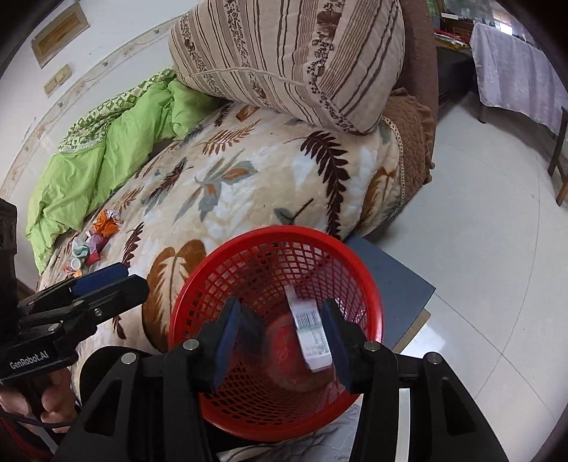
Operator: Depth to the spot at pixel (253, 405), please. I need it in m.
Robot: 0.176 m.
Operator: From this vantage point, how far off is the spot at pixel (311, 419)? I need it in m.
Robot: 0.122 m.
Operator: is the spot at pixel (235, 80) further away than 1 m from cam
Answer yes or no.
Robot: No.
